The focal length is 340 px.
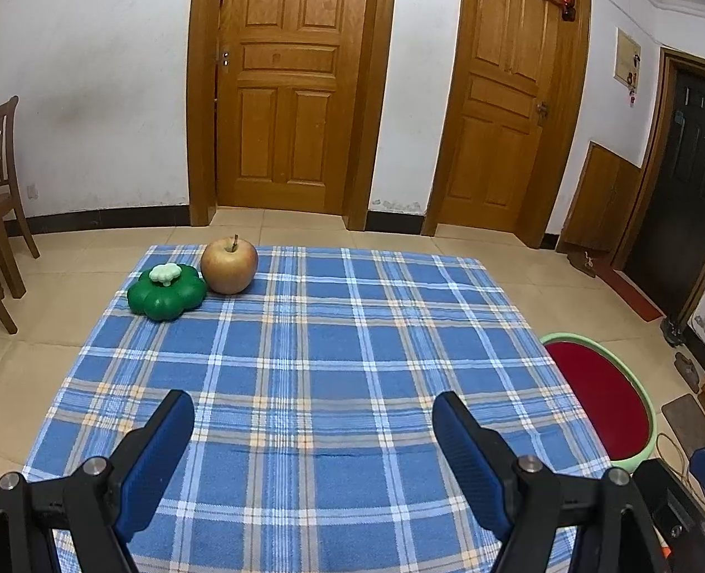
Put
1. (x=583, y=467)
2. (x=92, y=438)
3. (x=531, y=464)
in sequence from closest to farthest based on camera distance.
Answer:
(x=531, y=464) → (x=92, y=438) → (x=583, y=467)

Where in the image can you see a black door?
(694, 184)

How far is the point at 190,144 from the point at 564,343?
175.9cm

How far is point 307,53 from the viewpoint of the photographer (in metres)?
1.550

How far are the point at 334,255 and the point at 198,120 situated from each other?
142.9 cm

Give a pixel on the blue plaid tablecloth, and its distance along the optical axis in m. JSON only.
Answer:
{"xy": [320, 379], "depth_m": 0.308}

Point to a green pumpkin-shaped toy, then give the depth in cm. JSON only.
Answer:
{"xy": [165, 293], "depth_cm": 33.6}

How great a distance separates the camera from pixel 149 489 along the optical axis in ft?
0.211

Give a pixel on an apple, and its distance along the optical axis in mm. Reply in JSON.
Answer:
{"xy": [229, 265], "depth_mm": 367}

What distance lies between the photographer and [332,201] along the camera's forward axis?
80.66 inches

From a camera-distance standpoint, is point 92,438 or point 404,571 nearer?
point 404,571

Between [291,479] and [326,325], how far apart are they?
0.184 m

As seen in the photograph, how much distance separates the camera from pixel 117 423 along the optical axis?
0.718 ft

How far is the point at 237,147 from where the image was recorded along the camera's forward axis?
182.4cm

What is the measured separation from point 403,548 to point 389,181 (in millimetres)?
1823

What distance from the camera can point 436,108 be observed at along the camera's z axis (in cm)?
161.9

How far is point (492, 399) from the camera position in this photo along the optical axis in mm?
314

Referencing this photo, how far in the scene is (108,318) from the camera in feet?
1.049

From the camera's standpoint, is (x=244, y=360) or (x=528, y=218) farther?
(x=528, y=218)

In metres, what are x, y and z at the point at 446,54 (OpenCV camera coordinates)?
(0.522, -1.210, 1.448)

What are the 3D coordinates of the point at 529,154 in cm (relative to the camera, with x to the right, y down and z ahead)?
(126.8, -92.9, 206.3)
